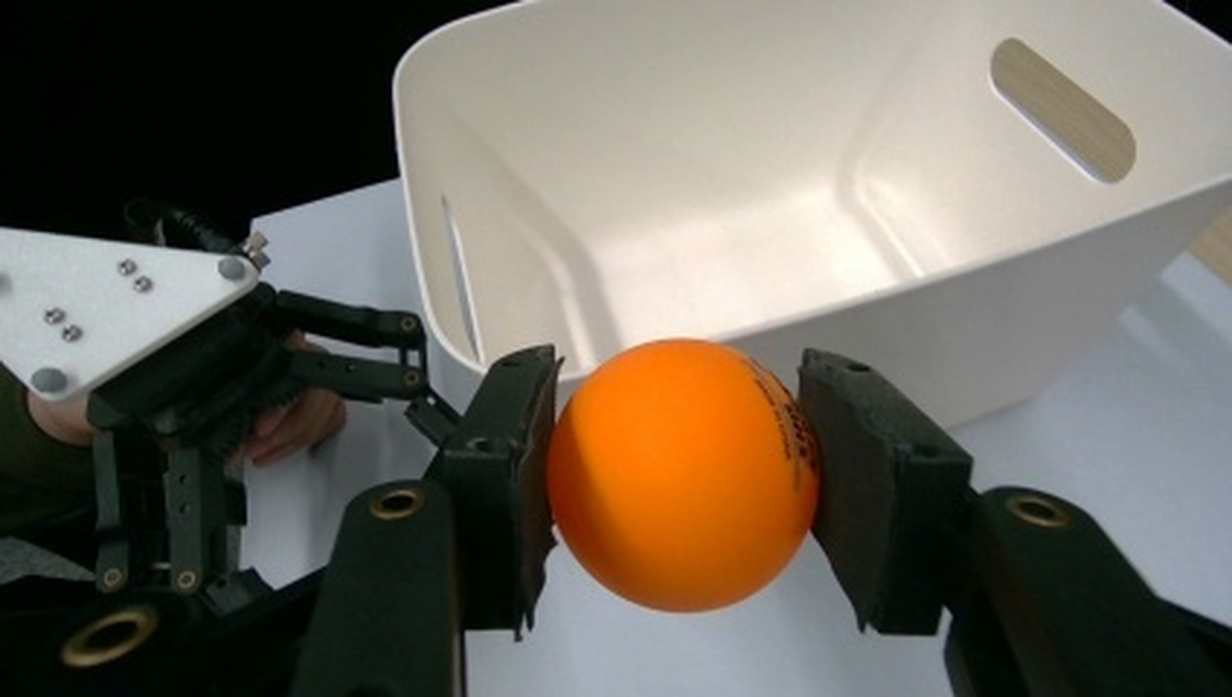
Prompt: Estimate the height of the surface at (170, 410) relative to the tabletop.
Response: Its height is 105 millimetres.

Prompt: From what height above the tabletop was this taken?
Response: The camera is at 280 millimetres.

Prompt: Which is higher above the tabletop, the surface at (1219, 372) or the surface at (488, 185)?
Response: It's the surface at (488, 185).

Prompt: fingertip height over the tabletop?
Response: I'd estimate 182 millimetres.

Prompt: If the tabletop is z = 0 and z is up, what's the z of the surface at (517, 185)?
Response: Its height is 61 millimetres.

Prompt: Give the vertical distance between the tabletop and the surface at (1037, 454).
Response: It's 0 millimetres up.

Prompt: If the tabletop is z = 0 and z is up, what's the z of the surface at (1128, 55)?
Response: Its height is 128 millimetres.

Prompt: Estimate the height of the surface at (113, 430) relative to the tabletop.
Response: Its height is 104 millimetres.

